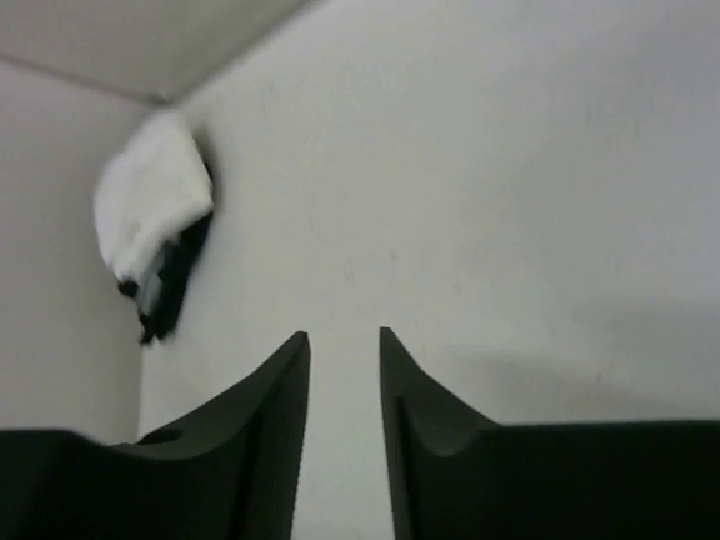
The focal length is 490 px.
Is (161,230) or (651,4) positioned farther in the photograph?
(161,230)

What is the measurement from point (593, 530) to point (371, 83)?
0.299 metres

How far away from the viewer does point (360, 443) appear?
0.290m

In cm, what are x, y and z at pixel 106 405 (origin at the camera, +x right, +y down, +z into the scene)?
(-34.8, 18.6, 66.7)

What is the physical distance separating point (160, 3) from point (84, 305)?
391 mm

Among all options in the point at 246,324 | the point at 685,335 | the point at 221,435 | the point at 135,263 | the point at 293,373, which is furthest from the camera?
the point at 135,263

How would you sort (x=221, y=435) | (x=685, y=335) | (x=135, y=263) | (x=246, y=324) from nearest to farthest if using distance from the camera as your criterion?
(x=221, y=435)
(x=685, y=335)
(x=246, y=324)
(x=135, y=263)

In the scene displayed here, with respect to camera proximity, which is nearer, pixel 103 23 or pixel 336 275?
pixel 336 275

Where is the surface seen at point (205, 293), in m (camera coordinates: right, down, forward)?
(-0.147, 0.022, 0.467)

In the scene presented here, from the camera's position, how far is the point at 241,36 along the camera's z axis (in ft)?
1.424

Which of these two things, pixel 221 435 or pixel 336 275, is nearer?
pixel 221 435

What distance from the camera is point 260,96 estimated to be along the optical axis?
1.322 feet

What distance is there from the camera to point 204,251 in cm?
47.4

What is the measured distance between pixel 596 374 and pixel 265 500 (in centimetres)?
15.8

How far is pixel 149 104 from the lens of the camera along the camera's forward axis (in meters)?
0.688

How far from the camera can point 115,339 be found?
67.4cm

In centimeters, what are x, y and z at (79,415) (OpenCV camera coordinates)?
(-37.4, 19.4, 64.6)

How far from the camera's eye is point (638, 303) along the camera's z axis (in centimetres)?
17.9

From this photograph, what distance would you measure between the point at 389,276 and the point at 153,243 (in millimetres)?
304

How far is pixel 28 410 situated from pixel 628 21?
0.720 m

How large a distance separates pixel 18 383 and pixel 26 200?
22.7cm

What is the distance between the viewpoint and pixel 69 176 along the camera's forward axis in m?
0.637

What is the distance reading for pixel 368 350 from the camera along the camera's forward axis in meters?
0.289
